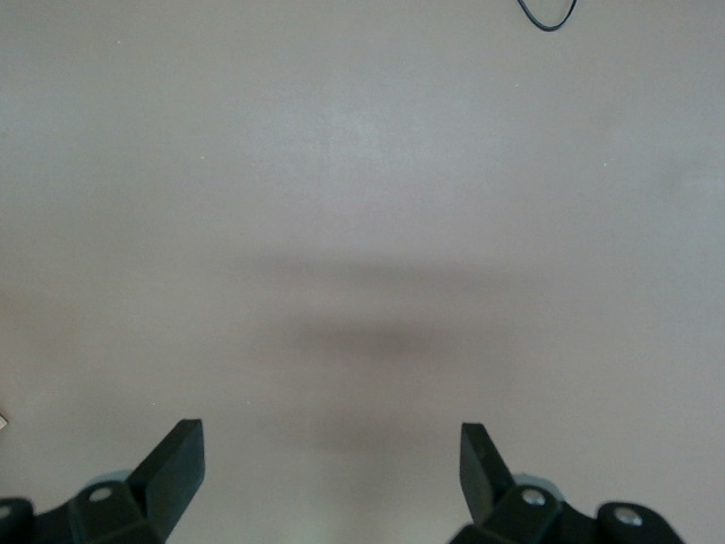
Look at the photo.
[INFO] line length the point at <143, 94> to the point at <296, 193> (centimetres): 21.1
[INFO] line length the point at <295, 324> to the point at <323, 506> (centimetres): 26.6
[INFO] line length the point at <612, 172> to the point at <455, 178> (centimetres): 19.3
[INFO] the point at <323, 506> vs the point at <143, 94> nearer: point at <143, 94>
